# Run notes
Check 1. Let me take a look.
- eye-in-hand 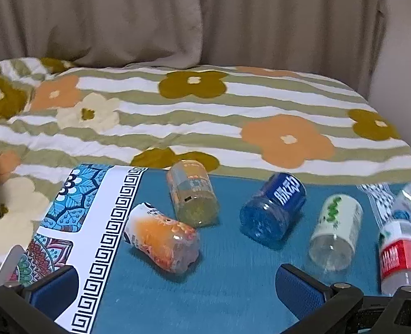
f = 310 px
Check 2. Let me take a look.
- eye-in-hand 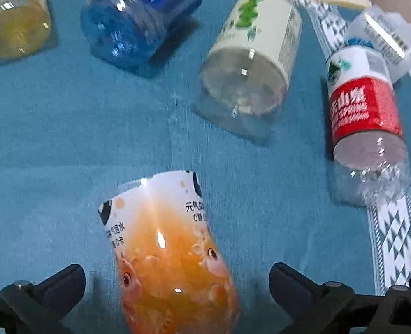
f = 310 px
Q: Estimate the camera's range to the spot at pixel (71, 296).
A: Seen from the camera, the spot at pixel (71, 296) lies at a depth of 11.6 cm.
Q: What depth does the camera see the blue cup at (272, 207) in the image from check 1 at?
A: Judging by eye, the blue cup at (272, 207) in the image from check 1 is 37.2 cm from the camera.
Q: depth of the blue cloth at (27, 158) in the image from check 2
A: From where the picture was taken, the blue cloth at (27, 158) in the image from check 2 is about 18.9 cm away.
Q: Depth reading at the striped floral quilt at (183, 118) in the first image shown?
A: The distance from the camera to the striped floral quilt at (183, 118) in the first image shown is 99.8 cm.
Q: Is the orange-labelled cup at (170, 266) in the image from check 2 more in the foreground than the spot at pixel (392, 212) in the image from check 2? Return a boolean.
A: True
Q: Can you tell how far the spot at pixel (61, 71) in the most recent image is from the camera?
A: The camera sees the spot at pixel (61, 71) in the most recent image at a depth of 22.0 cm.
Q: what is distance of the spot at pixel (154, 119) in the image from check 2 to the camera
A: The camera is separated from the spot at pixel (154, 119) in the image from check 2 by 22.0 cm.
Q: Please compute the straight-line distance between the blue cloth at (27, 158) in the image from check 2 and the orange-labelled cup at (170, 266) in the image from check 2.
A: The distance from the blue cloth at (27, 158) in the image from check 2 to the orange-labelled cup at (170, 266) in the image from check 2 is 13.5 cm.
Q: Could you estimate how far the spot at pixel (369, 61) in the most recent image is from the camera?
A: The range from the camera to the spot at pixel (369, 61) in the most recent image is 21.8 cm.
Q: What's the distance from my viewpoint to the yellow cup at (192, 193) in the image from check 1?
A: The yellow cup at (192, 193) in the image from check 1 has a depth from the camera of 39.2 cm.
